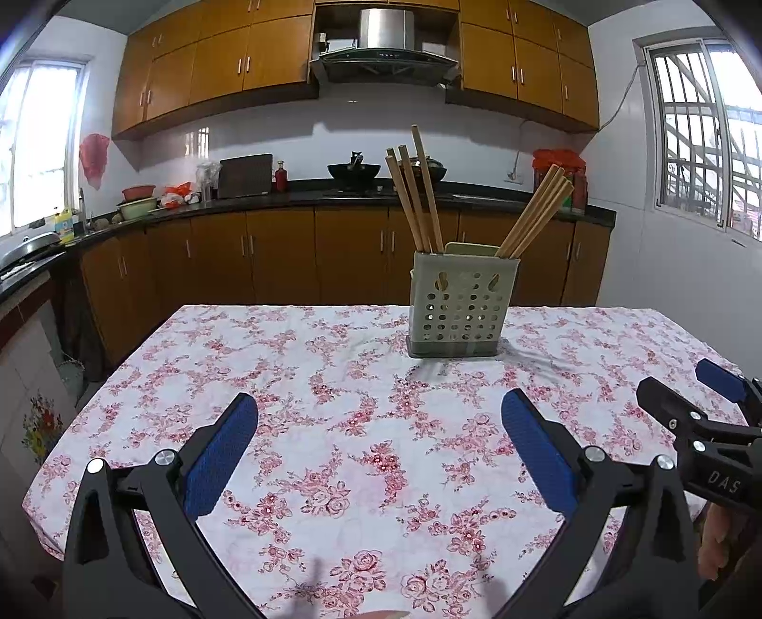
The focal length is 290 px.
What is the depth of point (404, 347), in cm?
41.1
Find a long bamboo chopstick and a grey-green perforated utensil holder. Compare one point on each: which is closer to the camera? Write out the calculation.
Long bamboo chopstick: pixel (527, 218), depth ~ 29.6 cm
Grey-green perforated utensil holder: pixel (461, 289), depth ~ 34.8 cm
Compare the depths: 29.6 < 34.8
Answer: long bamboo chopstick
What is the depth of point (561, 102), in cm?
132.2
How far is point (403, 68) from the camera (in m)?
1.328
